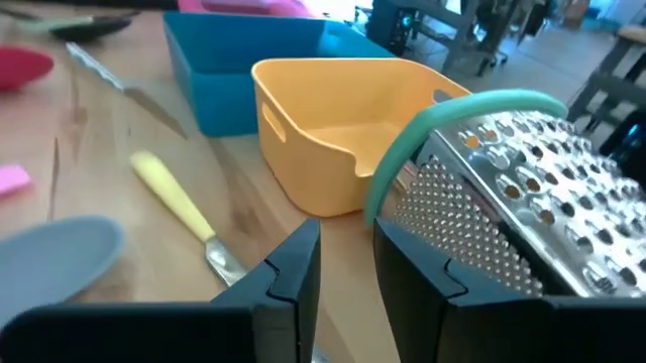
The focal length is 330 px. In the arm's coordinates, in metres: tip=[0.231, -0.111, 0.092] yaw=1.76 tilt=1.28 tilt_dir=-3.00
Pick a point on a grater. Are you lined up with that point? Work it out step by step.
Grater: pixel (508, 195)
Going straight down, the gripper lands: below the picture
Offset right in the picture: about 0.083 m
Offset up in the picture: about 0.047 m
Picture right, in the arm's axes = (cos(yaw), sin(yaw)) = (cos(1.76), sin(1.76)) = (-0.188, 0.982)
Picture up, in the arm's axes = (-sin(yaw), cos(yaw)) = (-0.982, -0.188)
Move = offset right * picture right + offset up * picture up = 0.083 * (-0.188, 0.982) + 0.047 * (-0.982, -0.188) = (-0.062, 0.073) m
Goal = tip + move = (0.231, -0.111) + (-0.062, 0.073) = (0.169, -0.038) m
Length of the move = sqrt((-0.062)^2 + 0.073^2) = 0.096 m
Lined up (within 0.02 m)? 0.096 >= 0.02, so no
